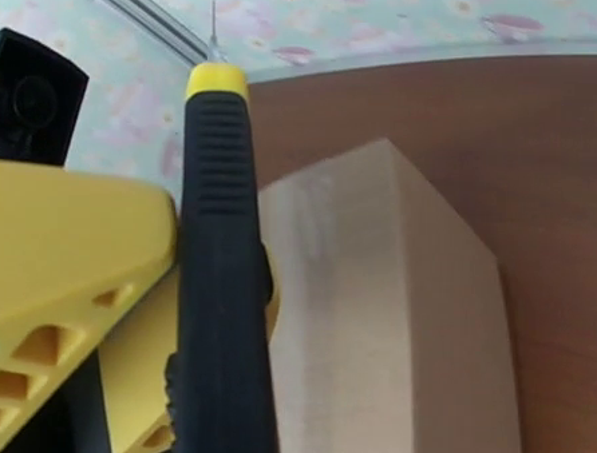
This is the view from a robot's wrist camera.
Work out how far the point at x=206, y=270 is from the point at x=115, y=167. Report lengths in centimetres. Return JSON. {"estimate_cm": 72.4}
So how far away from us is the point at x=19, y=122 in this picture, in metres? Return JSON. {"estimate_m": 0.164}
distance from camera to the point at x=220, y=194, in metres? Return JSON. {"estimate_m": 0.095}
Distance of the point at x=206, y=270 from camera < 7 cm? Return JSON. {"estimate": false}
